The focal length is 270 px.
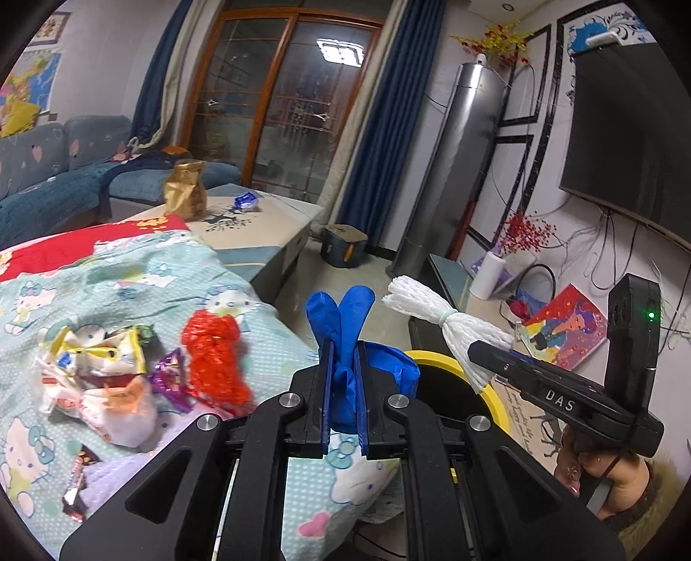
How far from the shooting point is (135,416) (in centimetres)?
14.2

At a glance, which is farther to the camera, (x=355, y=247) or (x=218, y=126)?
(x=218, y=126)

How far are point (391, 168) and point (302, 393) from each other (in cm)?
207.4

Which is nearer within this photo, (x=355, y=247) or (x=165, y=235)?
(x=165, y=235)

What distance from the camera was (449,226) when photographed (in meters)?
1.785

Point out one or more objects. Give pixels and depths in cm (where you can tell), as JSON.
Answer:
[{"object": "gold bag", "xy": [186, 194], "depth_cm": 86.2}, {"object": "yellow-rimmed bin", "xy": [454, 363]}, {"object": "red net wad", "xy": [216, 354]}, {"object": "purple foil wrapper", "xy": [169, 376], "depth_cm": 20.7}, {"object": "crumpled blue plastic bag", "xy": [346, 345], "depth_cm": 11.4}]

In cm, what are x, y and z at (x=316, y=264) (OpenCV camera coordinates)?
(-19.5, -13.4, 187.0)

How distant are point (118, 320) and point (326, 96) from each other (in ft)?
7.990

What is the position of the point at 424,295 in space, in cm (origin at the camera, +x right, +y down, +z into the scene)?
(7.7, 1.1, 24.6)

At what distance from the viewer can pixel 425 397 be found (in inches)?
19.98

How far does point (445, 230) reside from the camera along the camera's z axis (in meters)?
1.791

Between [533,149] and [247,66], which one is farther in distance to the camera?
[247,66]

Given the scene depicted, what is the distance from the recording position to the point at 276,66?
1735 millimetres

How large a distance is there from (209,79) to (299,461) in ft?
9.918

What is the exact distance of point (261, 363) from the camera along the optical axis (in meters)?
0.297

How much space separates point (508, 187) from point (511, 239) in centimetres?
64.6

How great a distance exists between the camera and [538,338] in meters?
0.738

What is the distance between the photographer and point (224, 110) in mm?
1986
